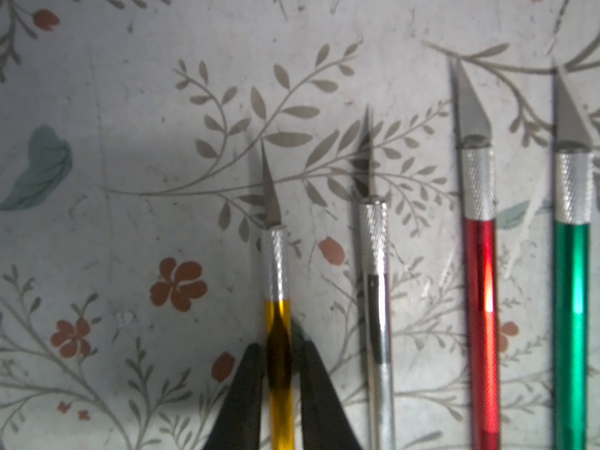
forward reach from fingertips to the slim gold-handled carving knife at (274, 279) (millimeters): 7
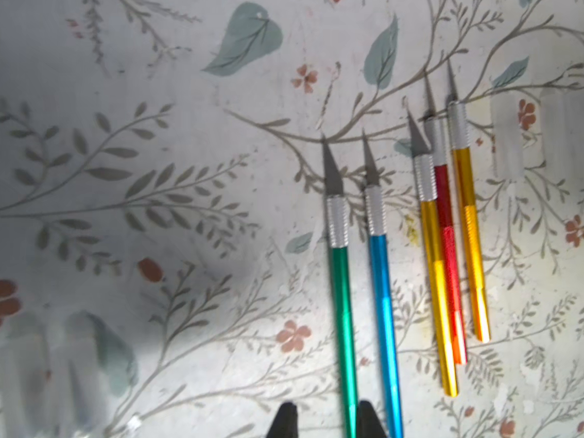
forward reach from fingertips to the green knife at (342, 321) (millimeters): 51
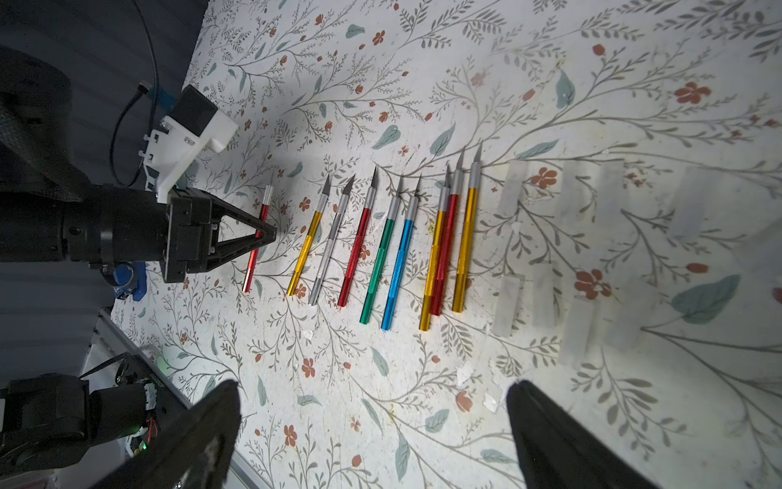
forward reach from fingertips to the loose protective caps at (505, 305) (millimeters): 94
